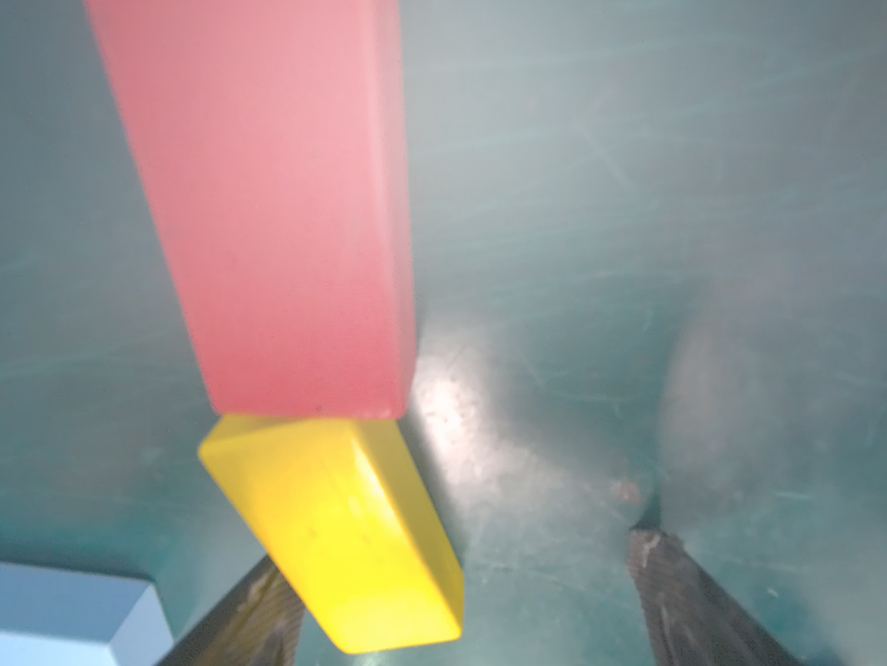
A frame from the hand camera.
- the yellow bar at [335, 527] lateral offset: Left: 2.7 centimetres
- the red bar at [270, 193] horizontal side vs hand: Left
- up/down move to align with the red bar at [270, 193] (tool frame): Up: 8.1 centimetres
